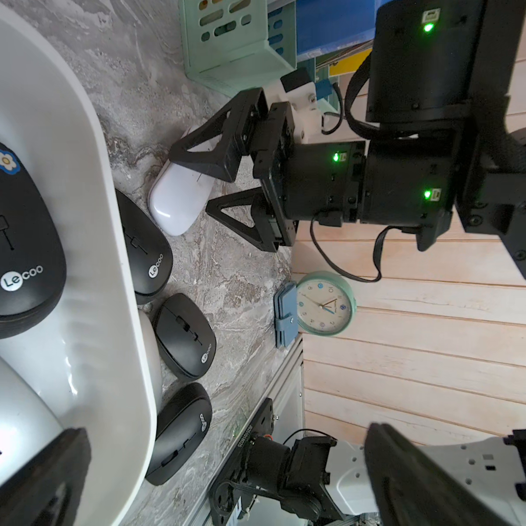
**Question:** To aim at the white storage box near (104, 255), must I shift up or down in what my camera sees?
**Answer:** up

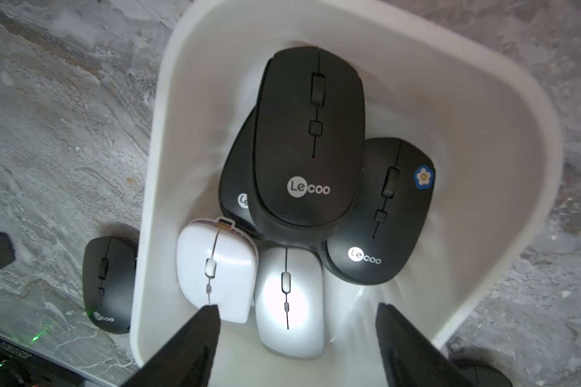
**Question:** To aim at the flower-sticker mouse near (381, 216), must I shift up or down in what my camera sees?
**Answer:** up

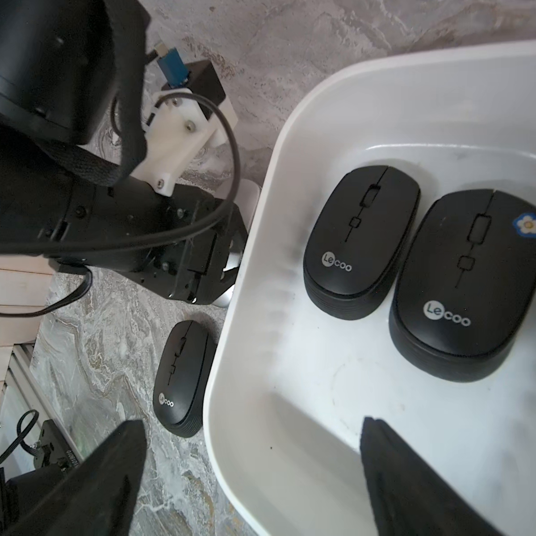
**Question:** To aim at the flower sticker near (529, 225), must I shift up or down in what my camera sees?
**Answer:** up

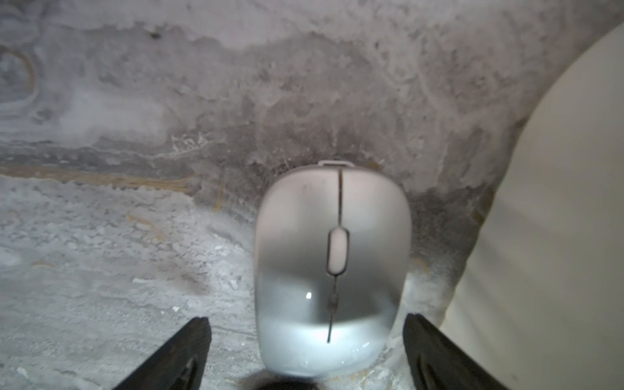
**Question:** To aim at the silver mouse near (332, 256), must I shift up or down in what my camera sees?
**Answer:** up

